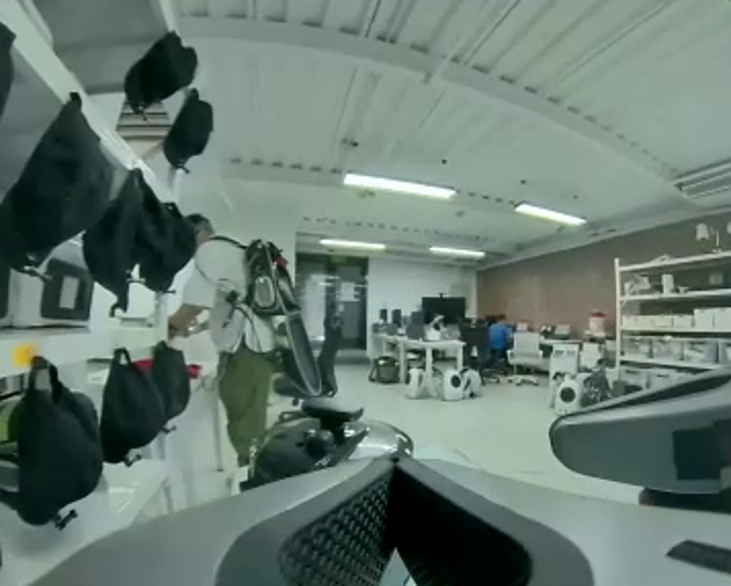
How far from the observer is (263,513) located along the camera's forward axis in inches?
2.40

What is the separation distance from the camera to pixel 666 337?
113.73 inches

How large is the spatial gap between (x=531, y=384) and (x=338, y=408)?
5186 millimetres

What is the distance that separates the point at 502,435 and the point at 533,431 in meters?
0.347

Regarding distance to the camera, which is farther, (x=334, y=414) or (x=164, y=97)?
(x=164, y=97)

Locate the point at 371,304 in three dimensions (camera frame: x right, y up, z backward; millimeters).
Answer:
(99, -188, -5138)

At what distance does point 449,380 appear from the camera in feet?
12.805

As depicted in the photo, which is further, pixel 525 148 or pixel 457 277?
pixel 457 277

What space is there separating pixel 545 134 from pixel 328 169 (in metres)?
2.463

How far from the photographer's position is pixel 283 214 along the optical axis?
471.7 cm

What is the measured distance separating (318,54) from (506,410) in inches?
154.08

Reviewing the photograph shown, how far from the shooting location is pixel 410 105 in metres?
2.428

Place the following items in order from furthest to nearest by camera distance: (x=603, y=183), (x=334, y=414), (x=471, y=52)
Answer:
(x=603, y=183), (x=471, y=52), (x=334, y=414)

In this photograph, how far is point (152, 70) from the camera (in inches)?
23.36

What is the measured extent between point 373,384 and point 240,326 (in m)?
3.597

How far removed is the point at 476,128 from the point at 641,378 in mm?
3719

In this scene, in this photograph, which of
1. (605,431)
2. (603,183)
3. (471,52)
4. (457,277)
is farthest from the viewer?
(457,277)

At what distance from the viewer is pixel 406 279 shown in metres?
5.279

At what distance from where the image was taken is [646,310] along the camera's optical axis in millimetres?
3275

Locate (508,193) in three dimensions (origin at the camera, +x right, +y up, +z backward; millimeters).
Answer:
(1995, 1415, -3986)

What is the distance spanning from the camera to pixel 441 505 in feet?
0.233

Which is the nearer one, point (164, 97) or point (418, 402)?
point (164, 97)

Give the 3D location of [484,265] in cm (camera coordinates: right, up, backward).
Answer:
(220.3, 52.6, -550.1)
